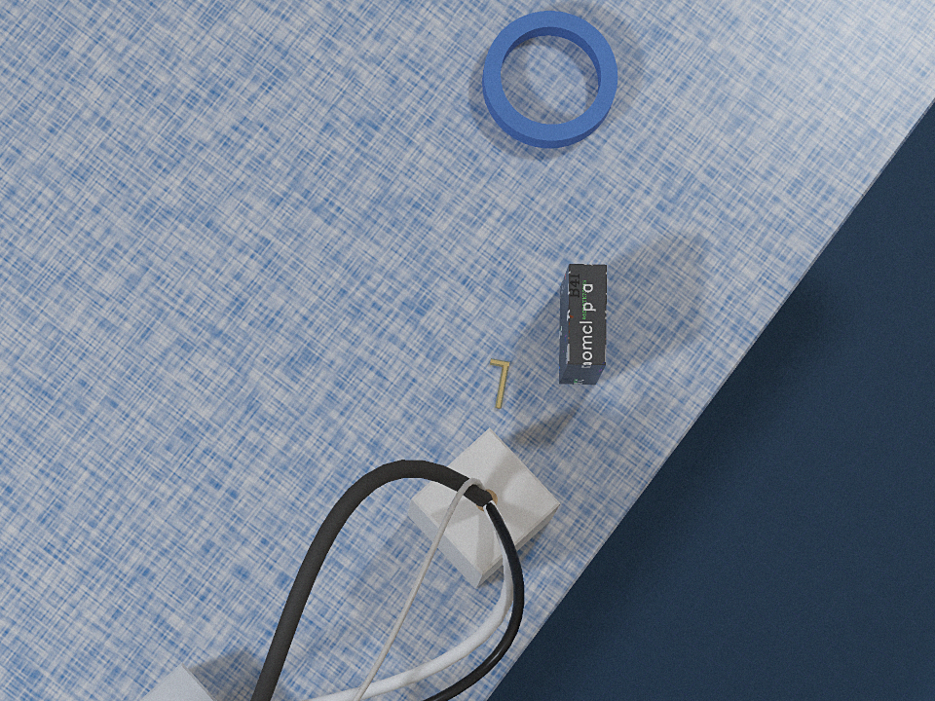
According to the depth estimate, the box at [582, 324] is 2.33 m from the camera.
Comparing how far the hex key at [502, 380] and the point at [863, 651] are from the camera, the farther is the point at [863, 651].
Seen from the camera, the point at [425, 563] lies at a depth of 2.16 m.
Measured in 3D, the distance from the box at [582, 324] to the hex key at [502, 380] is 0.10 m.
